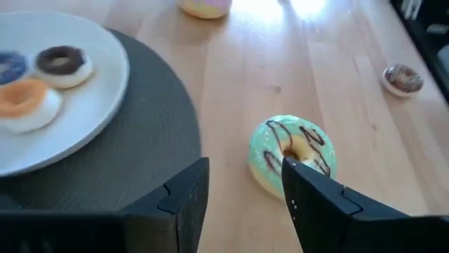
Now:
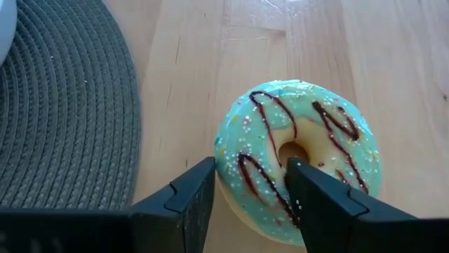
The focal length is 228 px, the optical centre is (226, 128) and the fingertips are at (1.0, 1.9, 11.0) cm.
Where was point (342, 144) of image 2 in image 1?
[316, 147]
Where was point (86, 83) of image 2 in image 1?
[166, 115]
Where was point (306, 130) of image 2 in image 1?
[297, 140]
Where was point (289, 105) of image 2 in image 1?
[287, 128]
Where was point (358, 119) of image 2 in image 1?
[323, 135]
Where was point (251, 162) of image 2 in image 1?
[270, 155]
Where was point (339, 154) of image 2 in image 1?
[315, 152]
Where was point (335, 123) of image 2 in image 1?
[312, 137]
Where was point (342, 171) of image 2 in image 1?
[317, 160]
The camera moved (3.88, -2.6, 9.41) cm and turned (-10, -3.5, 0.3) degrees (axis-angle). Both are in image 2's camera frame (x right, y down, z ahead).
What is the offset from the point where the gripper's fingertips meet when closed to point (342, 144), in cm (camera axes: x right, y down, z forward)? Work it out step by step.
In image 1: (316, 147)
Lens distortion: small
With the camera's turn undone = (316, 147) rotated by (10, 3.5, -0.3) degrees = (333, 107)
Disparity in y = 107 - 144 = -37 px
Pixels from centre = 107 - 128 = -21 px
Depth = (focal length · move down - pixels from centre · move ahead) / disparity = (228 · (-2.6) - (-21) · 9.41) / (-37) = (-592.8 - (-197.61)) / (-37) = -395.19 / (-37) = 10.7 cm
Right of the camera = (x - centre x) · depth / focal length = (342 - 226) · 10.7 / 228 = 5.4 cm
Down from the camera = (y - centre y) · depth / focal length = (144 - 128) · 10.7 / 228 = 0.8 cm
From the fingertips = (right, down, depth) - fingertips = (5.4, 0.8, 10.7) - (1.0, 1.9, 11.0) = (4.4, -1.1, -0.3) cm
Between the fingers? maybe
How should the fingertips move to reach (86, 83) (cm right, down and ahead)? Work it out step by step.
In image 1: (166, 115)
Lens distortion: small
With the camera's turn undone = (166, 115) rotated by (10, 3.5, -0.3) degrees = (179, 75)
Disparity in x = 179 - 86 = 93 px
Pixels from centre = 179 - 226 = -47 px
Depth = (focal length · move right - pixels from centre · move ahead) / disparity = (228 · 3.88 - (-47) · 9.41) / 93 = (884.64 - (-442.27)) / 93 = 1326.91 / 93 = 14.3 cm
Right of the camera = (x - centre x) · depth / focal length = (86 - 226) · 14.3 / 228 = -8.8 cm
Down from the camera = (y - centre y) · depth / focal length = (83 - 128) · 14.3 / 228 = -2.8 cm
From the fingertips = (right, down, depth) - fingertips = (-8.8, -2.8, 14.3) - (1.0, 1.9, 11.0) = (-9.8, -4.7, 3.3) cm
Between the fingers? no
